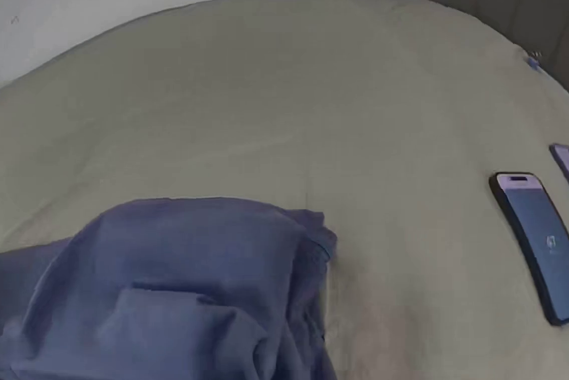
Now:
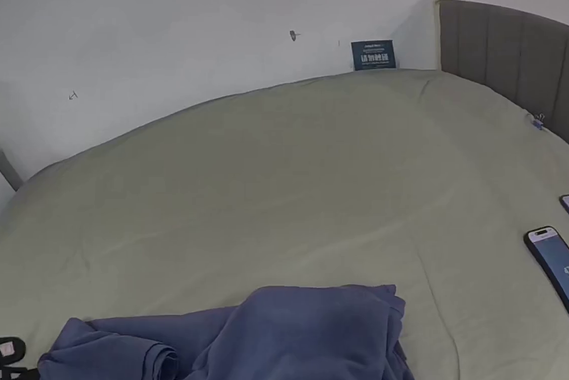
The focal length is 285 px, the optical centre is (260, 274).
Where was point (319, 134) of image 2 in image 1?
[242, 37]
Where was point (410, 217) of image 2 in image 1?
[313, 127]
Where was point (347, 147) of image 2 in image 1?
[267, 48]
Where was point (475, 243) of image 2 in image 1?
[408, 173]
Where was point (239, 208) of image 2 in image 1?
[110, 120]
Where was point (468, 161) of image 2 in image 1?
[428, 76]
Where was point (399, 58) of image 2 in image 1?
out of view
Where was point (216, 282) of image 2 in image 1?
[54, 209]
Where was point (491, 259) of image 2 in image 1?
[431, 201]
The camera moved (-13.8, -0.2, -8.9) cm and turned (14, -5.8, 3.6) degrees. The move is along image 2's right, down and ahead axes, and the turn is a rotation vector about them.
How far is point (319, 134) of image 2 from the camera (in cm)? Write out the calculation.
Match in image 1: (242, 37)
Lens distortion: too large to triangulate
Depth by eye ~ 55.7 cm
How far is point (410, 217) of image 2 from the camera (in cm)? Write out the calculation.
Match in image 1: (313, 127)
Lens distortion: too large to triangulate
Depth by eye ~ 35.7 cm
